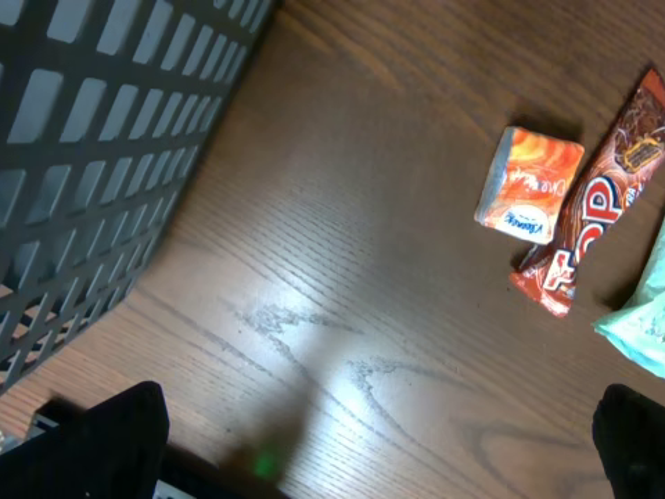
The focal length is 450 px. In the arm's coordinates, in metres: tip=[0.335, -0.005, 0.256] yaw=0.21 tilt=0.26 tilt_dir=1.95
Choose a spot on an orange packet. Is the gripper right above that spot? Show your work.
Orange packet: pixel (535, 161)
Going straight down, the gripper lands at: (391, 224)
Gap right in the image ≈ 0.098 m
Gap up in the image ≈ 0.050 m
Image right, in the arm's axes = (cos(yaw), sin(yaw)) = (cos(0.21), sin(0.21)) = (0.978, 0.208)
Image up, in the arm's axes = (-sin(yaw), cos(yaw)) = (-0.208, 0.978)
Move = gap right · image right + gap up · image up = 0.098 · (0.978, 0.208) + 0.050 · (-0.208, 0.978) = (0.085, 0.069) m
Goal = tip + move = (0.335, -0.005) + (0.085, 0.069) = (0.420, 0.064) m
Length of the move = √(0.085² + 0.069²) = 0.109 m
Lined up (within 0.02 m)? 0.109 ≥ 0.02, so no
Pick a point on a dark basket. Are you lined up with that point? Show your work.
Dark basket: pixel (83, 85)
Going straight down, the gripper lands at: (391, 224)
Gap right in the image ≈ -0.111 m
Gap up in the image ≈ 0.077 m
Image right, in the arm's axes = (cos(yaw), sin(yaw)) = (cos(0.21), sin(0.21)) = (0.978, 0.208)
Image up, in the arm's axes = (-sin(yaw), cos(yaw)) = (-0.208, 0.978)
Move = gap right · image right + gap up · image up = -0.111 · (0.978, 0.208) + 0.077 · (-0.208, 0.978) = (-0.125, 0.052) m
Goal = tip + move = (0.335, -0.005) + (-0.125, 0.052) = (0.210, 0.047) m
Length of the move = √((-0.125)² + 0.052²) = 0.135 m
Lined up (within 0.02 m)? 0.135 ≥ 0.02, so no
